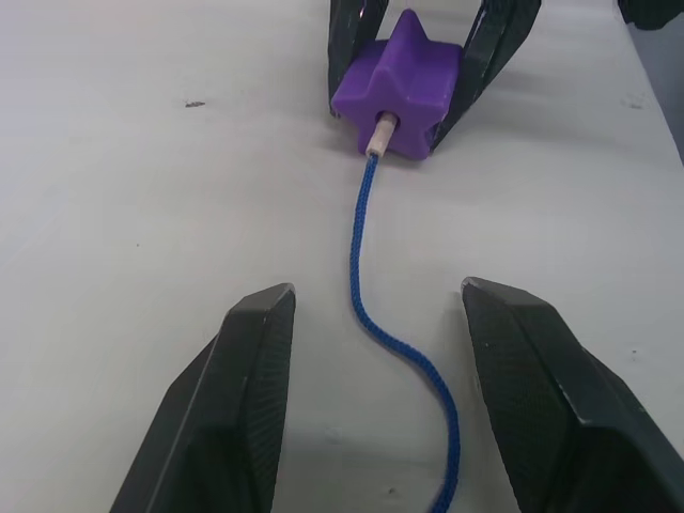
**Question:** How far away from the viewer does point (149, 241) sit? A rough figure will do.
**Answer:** 12 centimeters

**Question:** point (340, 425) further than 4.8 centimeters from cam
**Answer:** yes

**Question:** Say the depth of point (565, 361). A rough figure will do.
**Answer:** 6 centimeters

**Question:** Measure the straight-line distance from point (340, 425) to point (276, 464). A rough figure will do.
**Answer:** 2 centimeters

